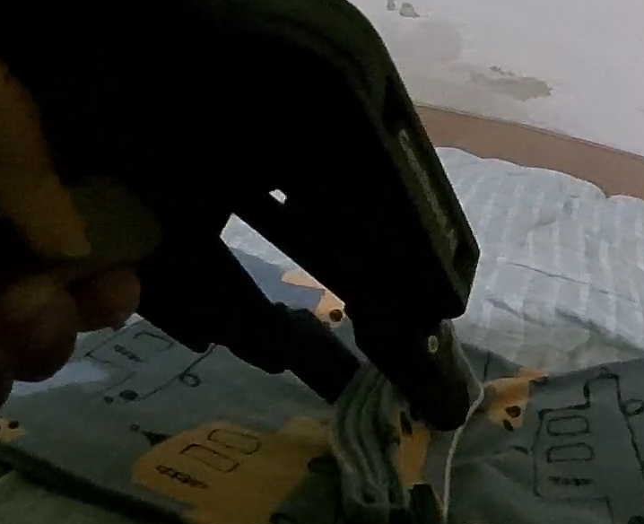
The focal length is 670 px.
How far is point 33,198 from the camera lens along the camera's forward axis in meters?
0.12

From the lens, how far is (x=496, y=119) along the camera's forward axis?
1.37m

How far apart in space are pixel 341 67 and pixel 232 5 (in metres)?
0.02

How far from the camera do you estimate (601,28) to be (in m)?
1.28

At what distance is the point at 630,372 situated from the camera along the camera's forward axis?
0.801ft

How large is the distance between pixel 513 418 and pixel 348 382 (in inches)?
2.90

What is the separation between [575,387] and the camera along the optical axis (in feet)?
0.80

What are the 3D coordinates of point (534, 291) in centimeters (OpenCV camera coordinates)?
(12.7, 1.6, 39.0)

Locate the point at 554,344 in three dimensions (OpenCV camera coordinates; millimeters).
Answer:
(119, 41, 327)

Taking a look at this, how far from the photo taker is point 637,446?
0.20 m

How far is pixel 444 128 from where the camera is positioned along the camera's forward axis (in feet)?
3.86

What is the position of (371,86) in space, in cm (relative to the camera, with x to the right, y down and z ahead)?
(0.9, -3.3, 12.4)

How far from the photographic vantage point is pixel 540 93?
137.6 centimetres

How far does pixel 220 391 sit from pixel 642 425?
14.8 cm

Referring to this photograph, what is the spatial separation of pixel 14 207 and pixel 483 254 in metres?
0.36

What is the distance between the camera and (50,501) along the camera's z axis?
159 mm
